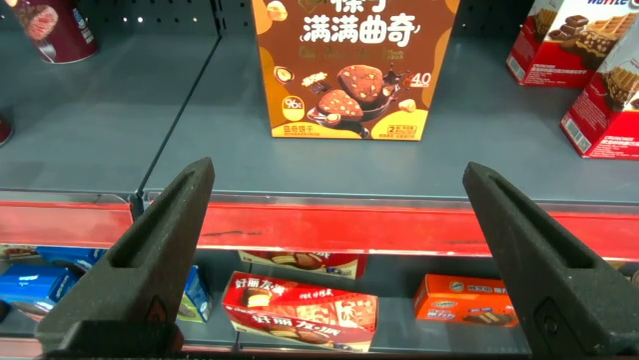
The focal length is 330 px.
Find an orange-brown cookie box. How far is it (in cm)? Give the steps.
Pixel: (310, 314)
Opposite edges: (224, 299), (375, 326)
Size in the image = √((375 − 224)² + (326 − 299)²) = 153 px
Actual size ≈ 24.2 cm
Distance from the camera = focal length × actual size ÷ size in the image = 330 × 24.2 ÷ 153 = 52.2 cm
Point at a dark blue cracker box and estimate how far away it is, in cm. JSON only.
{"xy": [34, 285], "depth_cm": 51.8}
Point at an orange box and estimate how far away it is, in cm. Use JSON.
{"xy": [455, 299], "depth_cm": 54.1}
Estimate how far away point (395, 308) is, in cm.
61.9
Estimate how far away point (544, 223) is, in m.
0.089
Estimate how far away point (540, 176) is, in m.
0.269
